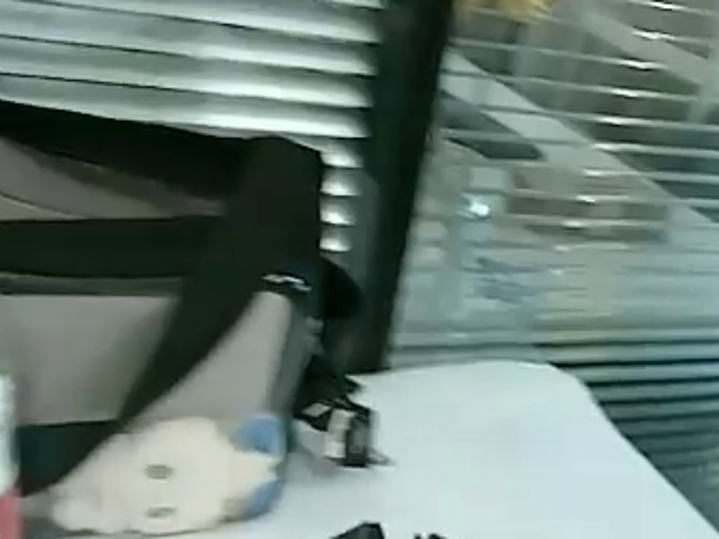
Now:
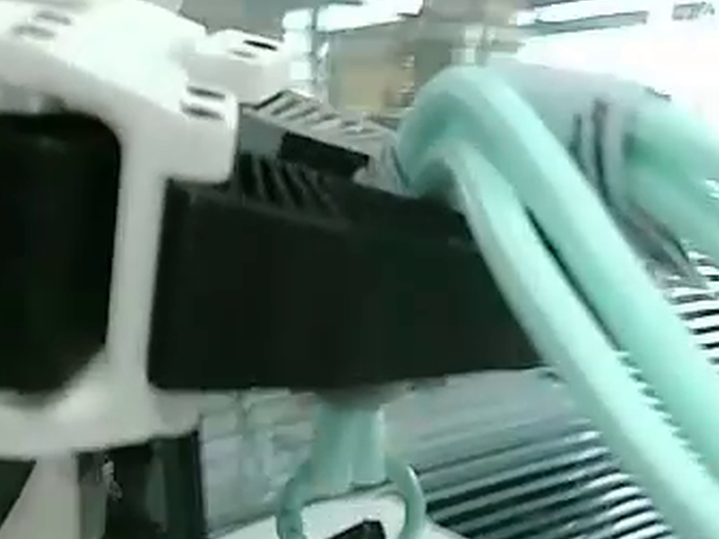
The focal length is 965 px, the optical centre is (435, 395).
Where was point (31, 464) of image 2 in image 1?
[237, 312]
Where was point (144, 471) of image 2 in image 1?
[343, 327]
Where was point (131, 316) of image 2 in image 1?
out of view
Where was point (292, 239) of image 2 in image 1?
out of view
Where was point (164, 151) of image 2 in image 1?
out of view
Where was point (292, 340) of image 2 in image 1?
out of view
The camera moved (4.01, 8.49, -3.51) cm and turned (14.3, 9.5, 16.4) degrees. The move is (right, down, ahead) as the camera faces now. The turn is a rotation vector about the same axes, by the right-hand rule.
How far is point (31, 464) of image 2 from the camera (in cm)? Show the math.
Match in image 1: (237, 312)
Lens distortion: small
Corrected for the turn = (237, 312) rotated by (-14.3, -9.5, -16.4) degrees = (78, 642)
Disparity in y = 642 - 464 = 178 px
Pixels from centre = 642 - 395 = 247 px
Depth = (focal length * move down - pixels from centre * move ahead) / disparity = (965 * 8.49 - 247 * (-3.51)) / 178 = (8192.85 - (-866.97)) / 178 = 9059.82 / 178 = 50.9 cm
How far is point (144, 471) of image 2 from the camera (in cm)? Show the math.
Match in image 1: (343, 327)
Lens distortion: small
Corrected for the turn = (343, 327) rotated by (-14.3, -9.5, -16.4) degrees = (195, 623)
Disparity in y = 623 - 471 = 152 px
Pixels from centre = 623 - 395 = 228 px
Depth = (focal length * move down - pixels from centre * move ahead) / disparity = (965 * 8.49 - 228 * (-3.51)) / 152 = (8192.85 - (-800.28)) / 152 = 8993.13 / 152 = 59.2 cm
